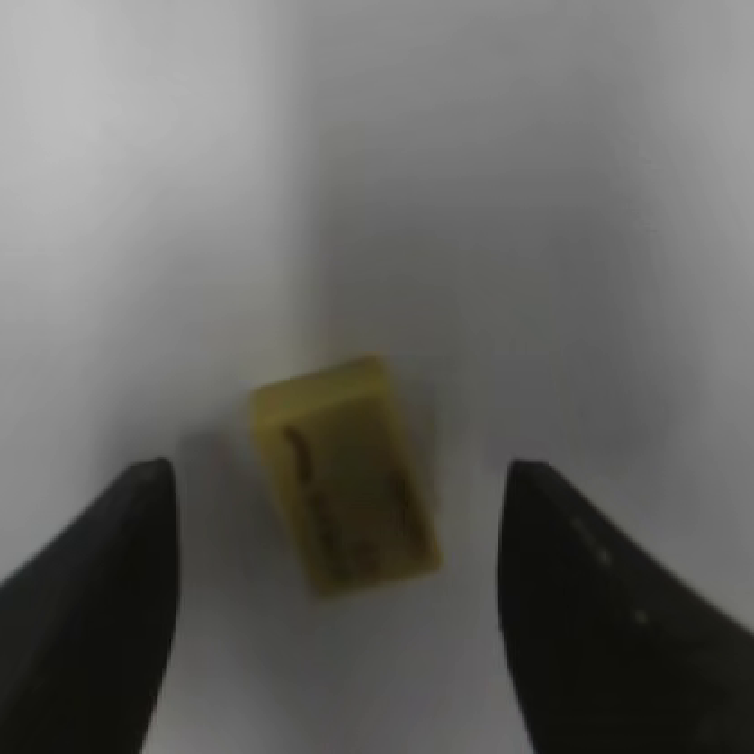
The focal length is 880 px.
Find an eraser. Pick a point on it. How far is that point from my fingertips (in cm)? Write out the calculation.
Where the fingertips would meet: at (338, 551), depth ≈ 12.0 cm
Eraser: at (344, 477), depth ≈ 12.8 cm
Ahead = object depth - fingertip depth = 12.8 - 12.0 = 0.8 cm
Right of the fingertips ≈ 0.1 cm
Down from the fingertips ≈ -0.8 cm
Distance = √(ahead² + right² + down²) = √(0.8² + 0.1² + (-0.8)²) = 1.1 cm
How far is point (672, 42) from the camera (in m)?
0.121
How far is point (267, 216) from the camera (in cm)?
12.6
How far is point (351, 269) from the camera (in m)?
0.129
